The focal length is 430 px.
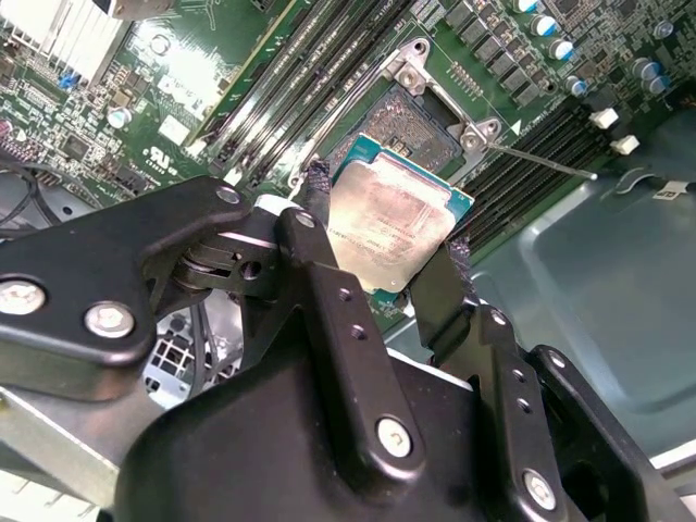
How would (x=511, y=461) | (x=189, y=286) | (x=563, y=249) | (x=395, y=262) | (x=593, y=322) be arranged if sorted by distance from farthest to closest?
(x=563, y=249)
(x=593, y=322)
(x=395, y=262)
(x=189, y=286)
(x=511, y=461)

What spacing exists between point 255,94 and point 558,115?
153 millimetres

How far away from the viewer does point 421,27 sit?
0.198 meters

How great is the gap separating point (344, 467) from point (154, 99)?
217 mm

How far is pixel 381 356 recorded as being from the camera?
0.252 feet

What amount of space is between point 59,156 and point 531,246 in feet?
0.894

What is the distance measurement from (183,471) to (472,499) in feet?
0.149

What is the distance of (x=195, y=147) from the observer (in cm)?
23.3

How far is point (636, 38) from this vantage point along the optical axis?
20.0 cm

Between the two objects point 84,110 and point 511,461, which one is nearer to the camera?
point 511,461

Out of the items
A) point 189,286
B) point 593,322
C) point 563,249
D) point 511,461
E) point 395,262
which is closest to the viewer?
point 511,461

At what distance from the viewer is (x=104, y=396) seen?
61mm

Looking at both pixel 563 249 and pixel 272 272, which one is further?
pixel 563 249

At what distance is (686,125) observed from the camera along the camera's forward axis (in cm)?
21.0

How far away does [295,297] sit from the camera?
0.302ft

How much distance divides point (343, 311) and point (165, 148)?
0.194 metres

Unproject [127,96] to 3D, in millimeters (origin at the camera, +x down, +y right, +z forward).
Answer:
(-82, -110, 216)

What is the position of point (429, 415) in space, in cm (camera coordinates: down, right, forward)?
(2.9, 1.5, 8.0)

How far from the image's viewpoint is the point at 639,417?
0.151 m

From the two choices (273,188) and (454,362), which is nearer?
(454,362)

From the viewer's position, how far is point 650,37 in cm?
19.9

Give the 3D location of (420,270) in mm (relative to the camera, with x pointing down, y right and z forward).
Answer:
(4, 27, 156)

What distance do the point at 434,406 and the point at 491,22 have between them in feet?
0.603
